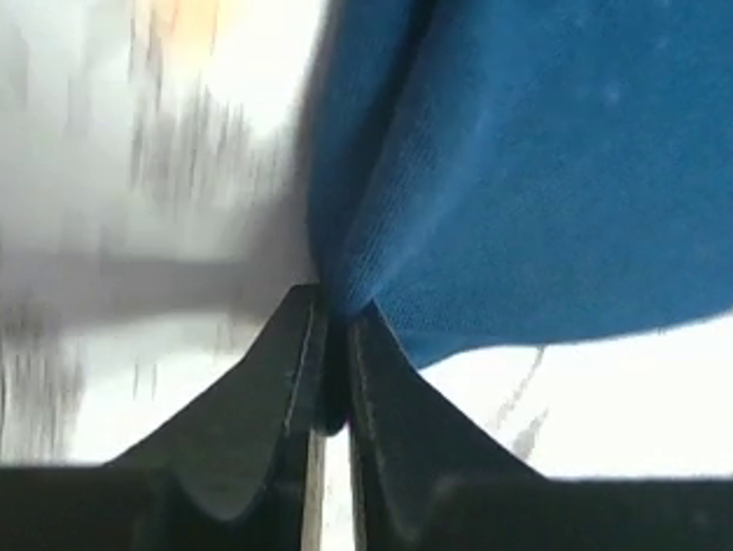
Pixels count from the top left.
[INFO] the surface at 131,17 depth: 10.3 cm.
[INFO] the surface at 271,372 observed depth: 10.4 cm.
[INFO] range offset the surface at 59,101 behind the surface at 731,542: 7.4 cm.
[INFO] the surface at 271,50 z-depth: 11.6 cm.
[INFO] depth to the surface at 400,246: 14.4 cm.
